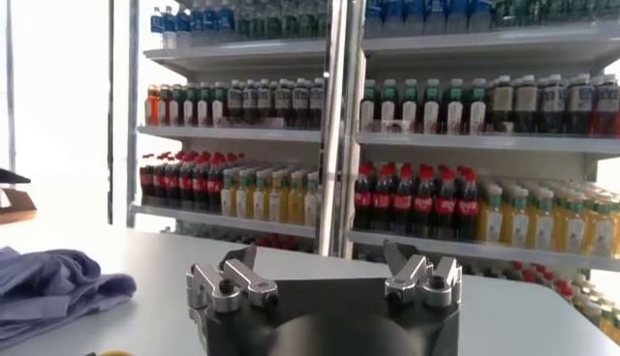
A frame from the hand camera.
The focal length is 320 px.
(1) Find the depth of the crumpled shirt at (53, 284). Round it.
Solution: Around 16 inches.
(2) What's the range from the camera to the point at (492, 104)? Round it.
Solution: Around 41 inches.
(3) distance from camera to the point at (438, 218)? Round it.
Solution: Around 43 inches.
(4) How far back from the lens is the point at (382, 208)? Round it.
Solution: Around 45 inches.
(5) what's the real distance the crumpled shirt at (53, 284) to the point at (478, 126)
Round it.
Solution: Around 45 inches.
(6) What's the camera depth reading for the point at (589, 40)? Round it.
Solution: Around 39 inches.
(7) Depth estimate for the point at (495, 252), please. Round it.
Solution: Around 40 inches.
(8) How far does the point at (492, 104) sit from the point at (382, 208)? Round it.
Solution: Around 20 inches.
